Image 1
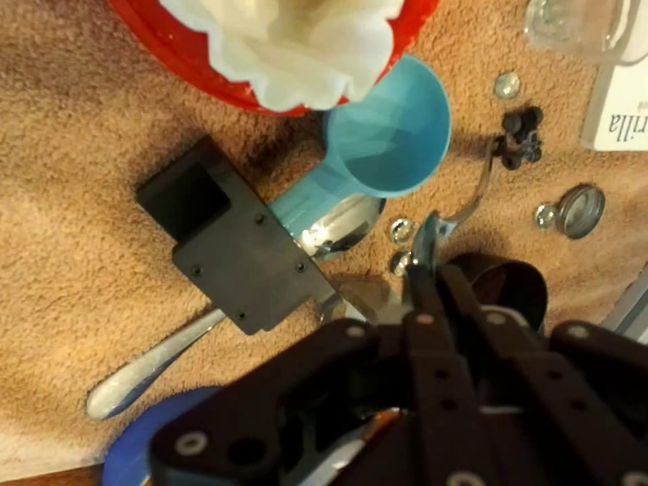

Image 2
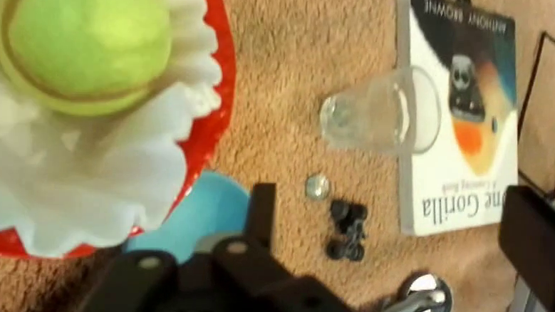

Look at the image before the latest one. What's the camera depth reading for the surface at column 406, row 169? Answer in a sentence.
The estimated depth of the surface at column 406, row 169 from the camera is 10.7 inches.
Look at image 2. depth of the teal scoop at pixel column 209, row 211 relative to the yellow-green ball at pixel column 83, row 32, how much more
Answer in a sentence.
The teal scoop at pixel column 209, row 211 is more remote from the camera than the yellow-green ball at pixel column 83, row 32 by 3.5 inches.
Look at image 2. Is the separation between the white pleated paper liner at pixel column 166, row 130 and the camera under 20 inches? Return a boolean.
true
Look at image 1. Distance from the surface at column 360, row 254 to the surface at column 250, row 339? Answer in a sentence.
Taking depth into account, the surface at column 250, row 339 and the surface at column 360, row 254 are 3.3 inches apart.
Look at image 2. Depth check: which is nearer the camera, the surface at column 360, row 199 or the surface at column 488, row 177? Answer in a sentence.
Comparing how far the surface at column 360, row 199 and the surface at column 488, row 177 are from the camera, the nearer is the surface at column 360, row 199.
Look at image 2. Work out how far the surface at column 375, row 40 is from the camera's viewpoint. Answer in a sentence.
Seen from the camera, the surface at column 375, row 40 lies at a depth of 14.5 inches.
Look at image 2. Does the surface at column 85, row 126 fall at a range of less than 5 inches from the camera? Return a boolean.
false
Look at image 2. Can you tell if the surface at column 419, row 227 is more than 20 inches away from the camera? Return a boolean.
false
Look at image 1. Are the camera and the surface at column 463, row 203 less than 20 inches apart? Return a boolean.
true
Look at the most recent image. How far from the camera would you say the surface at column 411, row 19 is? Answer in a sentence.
The image puts the surface at column 411, row 19 at a depth of 15.0 inches.
